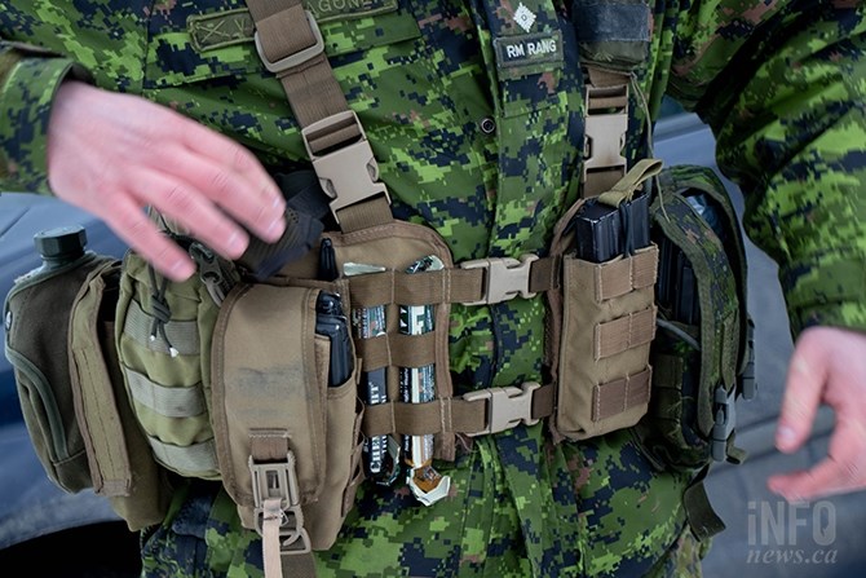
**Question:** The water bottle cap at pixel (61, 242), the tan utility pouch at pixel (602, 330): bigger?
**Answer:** tan utility pouch

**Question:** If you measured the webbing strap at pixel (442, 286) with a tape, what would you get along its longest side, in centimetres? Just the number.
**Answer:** 14.4

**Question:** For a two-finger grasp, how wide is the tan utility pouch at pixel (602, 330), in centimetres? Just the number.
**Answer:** 7.5

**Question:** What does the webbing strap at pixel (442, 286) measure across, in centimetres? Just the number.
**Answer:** 2.2

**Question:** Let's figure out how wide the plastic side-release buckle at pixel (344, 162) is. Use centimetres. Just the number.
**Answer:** 4.0

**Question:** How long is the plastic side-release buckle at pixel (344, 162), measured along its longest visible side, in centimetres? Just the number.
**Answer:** 6.0

